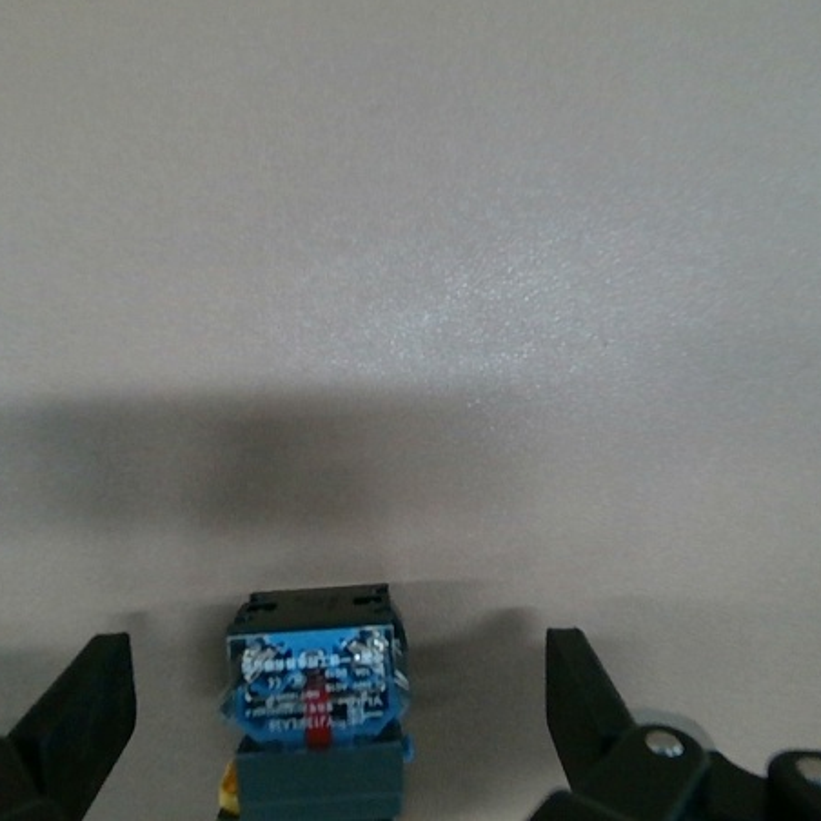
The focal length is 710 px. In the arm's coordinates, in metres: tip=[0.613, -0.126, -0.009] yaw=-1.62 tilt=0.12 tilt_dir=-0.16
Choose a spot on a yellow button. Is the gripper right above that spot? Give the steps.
Yellow button: pixel (313, 705)
Spot straight below the gripper: (339, 643)
Gap right in the image: about -0.004 m
Gap up in the image: about -0.004 m
Image right, in the arm's axes = (cos(yaw), sin(yaw)) = (cos(-1.62), sin(-1.62)) = (-0.049, -0.999)
Image up, in the arm's axes = (-sin(yaw), cos(yaw)) = (0.999, -0.049)
Move = gap right * image right + gap up * image up = -0.004 * (-0.049, -0.999) + (-0.004) * (0.999, -0.049) = (-0.004, 0.004) m
Target = tip + move = (0.613, -0.126) + (-0.004, 0.004) = (0.609, -0.122) m
Length of the move = sqrt((-0.004)^2 + 0.004^2) = 0.006 m
Lined up (within 0.02 m)? 0.006 < 0.02, so yes
